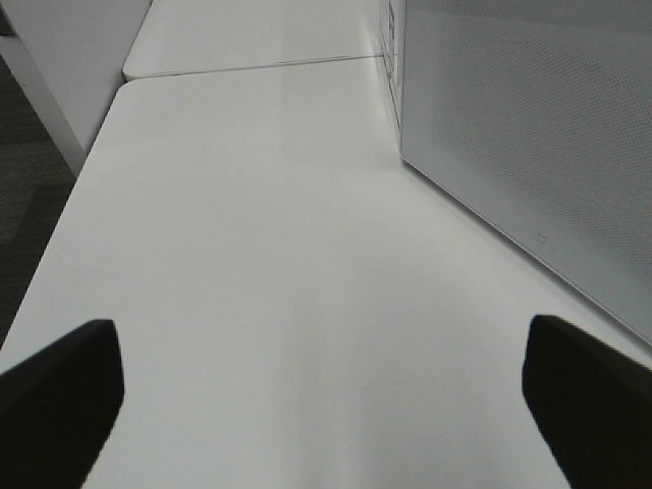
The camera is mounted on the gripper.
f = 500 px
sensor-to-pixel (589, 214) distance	35.7 cm.
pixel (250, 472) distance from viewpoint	33.9 cm.
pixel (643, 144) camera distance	29.8 cm.
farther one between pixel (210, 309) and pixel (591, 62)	Pixel (210, 309).
